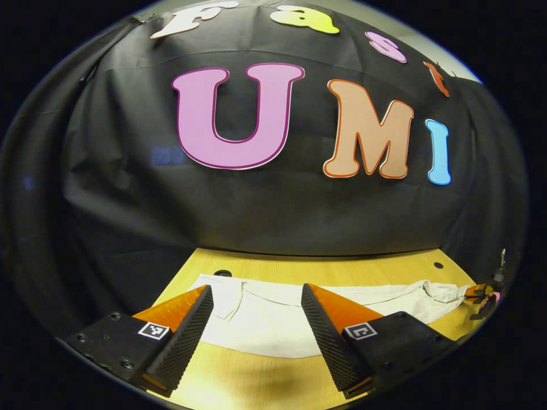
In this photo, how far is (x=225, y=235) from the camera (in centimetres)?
52.3

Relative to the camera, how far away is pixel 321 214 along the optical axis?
49.3 centimetres

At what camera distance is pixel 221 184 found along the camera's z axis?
1.461ft

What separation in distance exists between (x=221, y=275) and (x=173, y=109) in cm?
52.7

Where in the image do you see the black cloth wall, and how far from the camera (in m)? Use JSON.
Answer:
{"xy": [258, 205], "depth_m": 0.476}

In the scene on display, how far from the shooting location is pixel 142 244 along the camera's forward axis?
0.50 m

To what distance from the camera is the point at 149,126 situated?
35.4 cm

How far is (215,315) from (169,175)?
41.9 centimetres

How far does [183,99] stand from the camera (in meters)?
0.33

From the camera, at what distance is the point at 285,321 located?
331mm

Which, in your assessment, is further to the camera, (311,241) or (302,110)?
(311,241)

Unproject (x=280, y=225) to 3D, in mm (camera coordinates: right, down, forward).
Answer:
(19, 66, 506)

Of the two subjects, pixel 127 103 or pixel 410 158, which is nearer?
pixel 127 103

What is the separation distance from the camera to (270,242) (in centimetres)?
53.5

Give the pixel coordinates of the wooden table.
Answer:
(247, 386)

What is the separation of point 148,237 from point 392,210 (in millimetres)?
807

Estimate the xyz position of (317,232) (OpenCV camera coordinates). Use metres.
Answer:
(0.129, 0.089, 0.518)
